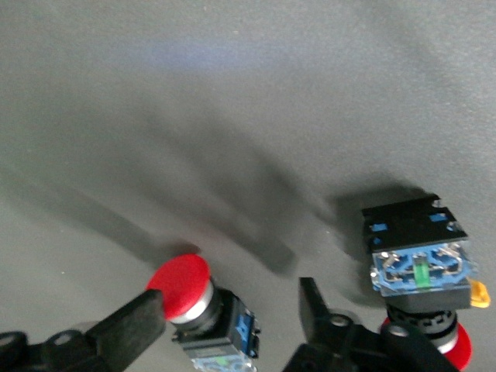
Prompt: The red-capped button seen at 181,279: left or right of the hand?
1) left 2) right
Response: 1

